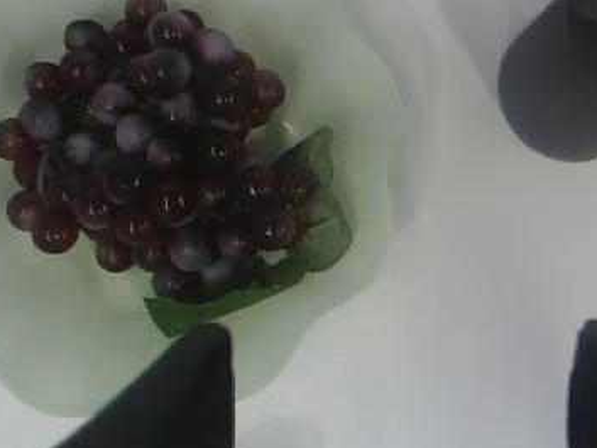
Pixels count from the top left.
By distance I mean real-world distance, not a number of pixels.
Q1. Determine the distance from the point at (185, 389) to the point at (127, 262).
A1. roughly 29.6 centimetres

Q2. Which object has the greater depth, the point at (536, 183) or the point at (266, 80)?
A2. The point at (536, 183) is farther.

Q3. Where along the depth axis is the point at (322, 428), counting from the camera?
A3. 40.2 centimetres.

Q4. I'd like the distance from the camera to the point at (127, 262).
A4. The point at (127, 262) sits about 38.8 centimetres away.

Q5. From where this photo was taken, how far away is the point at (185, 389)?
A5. About 9.9 centimetres from the camera.

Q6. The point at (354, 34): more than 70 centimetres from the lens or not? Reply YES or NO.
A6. NO.

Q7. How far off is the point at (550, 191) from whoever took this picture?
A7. Approximately 42.3 centimetres.

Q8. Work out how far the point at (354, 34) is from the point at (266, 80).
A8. 4.7 centimetres or so.

